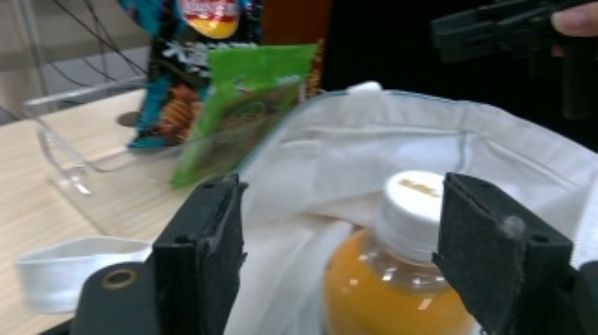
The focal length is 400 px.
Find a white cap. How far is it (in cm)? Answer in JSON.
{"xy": [406, 227], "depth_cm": 12.6}
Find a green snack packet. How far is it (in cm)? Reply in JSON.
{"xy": [259, 74], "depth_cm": 32.2}
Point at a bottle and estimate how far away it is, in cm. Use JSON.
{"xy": [397, 321], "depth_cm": 13.4}
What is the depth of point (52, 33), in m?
1.46
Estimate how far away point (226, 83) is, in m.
0.30
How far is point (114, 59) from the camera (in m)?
1.67
